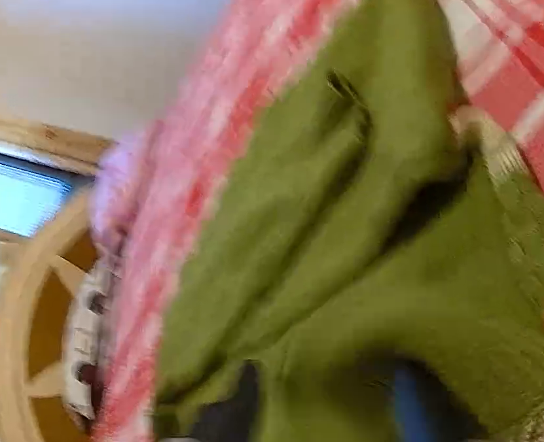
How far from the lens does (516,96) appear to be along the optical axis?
133mm

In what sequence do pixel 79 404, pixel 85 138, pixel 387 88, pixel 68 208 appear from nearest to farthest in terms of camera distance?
pixel 387 88
pixel 79 404
pixel 68 208
pixel 85 138

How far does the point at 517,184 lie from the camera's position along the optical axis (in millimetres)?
119

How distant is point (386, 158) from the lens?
0.172 m

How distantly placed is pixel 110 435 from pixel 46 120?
1.864 meters

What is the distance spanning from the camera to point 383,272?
0.149m

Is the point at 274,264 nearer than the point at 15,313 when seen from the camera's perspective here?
Yes

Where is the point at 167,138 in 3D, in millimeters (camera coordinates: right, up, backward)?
(-347, 274, -1276)

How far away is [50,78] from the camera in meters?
2.192

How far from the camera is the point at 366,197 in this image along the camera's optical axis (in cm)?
18.1

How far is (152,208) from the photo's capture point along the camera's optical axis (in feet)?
3.475

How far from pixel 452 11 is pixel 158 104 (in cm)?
253.7

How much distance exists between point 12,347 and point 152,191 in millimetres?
972

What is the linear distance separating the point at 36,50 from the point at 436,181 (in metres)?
2.725

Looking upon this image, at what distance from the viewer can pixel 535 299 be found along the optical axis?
0.332ft

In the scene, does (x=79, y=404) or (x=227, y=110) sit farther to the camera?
(x=79, y=404)

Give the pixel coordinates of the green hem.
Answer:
[374, 313]

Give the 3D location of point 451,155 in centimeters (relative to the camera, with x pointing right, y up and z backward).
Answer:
(6.9, 2.7, -14.5)
